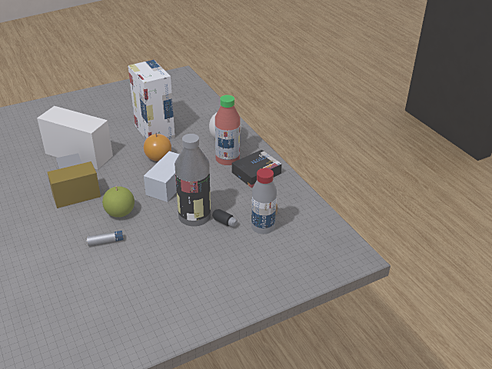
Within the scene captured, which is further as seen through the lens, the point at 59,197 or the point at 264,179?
the point at 59,197

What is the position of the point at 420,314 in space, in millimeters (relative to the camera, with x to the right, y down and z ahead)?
(578, 428, 1957)

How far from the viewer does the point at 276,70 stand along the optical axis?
10.947 ft

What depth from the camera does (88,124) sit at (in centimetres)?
125.3

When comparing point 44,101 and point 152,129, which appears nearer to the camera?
point 152,129

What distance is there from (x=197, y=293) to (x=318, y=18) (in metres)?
3.247

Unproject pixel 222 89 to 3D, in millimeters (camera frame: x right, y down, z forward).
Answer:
(-125, -505, 3152)

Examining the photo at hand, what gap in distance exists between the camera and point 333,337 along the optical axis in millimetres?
1878

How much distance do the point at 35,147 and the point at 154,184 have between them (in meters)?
0.350

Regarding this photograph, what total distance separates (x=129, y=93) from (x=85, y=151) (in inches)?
13.20

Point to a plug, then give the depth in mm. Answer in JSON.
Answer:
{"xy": [224, 217], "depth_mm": 1134}

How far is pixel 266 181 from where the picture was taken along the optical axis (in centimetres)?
106.2

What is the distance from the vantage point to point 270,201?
108.4cm

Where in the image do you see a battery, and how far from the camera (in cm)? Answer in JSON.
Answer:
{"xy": [104, 238], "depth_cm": 109.2}

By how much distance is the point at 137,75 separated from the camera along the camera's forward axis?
4.232 feet

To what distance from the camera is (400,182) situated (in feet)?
8.280

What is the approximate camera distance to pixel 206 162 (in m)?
1.083

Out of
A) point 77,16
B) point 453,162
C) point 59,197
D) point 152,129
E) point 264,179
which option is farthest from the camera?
point 77,16

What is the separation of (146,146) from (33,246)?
0.326 m
